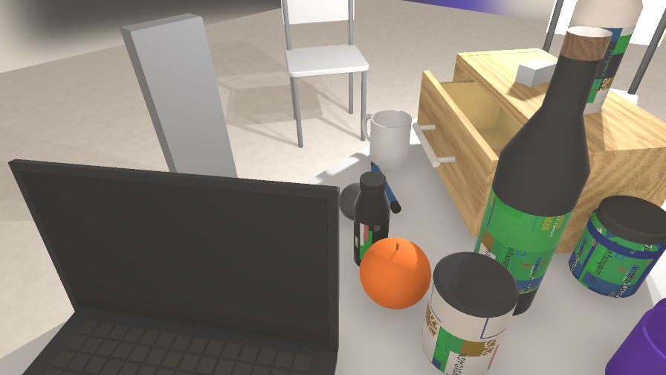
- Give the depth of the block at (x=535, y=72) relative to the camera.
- 0.548m
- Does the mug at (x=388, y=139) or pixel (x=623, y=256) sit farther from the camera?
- The mug at (x=388, y=139)
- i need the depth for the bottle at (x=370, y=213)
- 0.442m
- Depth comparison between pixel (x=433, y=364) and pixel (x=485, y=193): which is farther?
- Pixel (x=485, y=193)
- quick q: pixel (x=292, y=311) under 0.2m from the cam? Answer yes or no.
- No
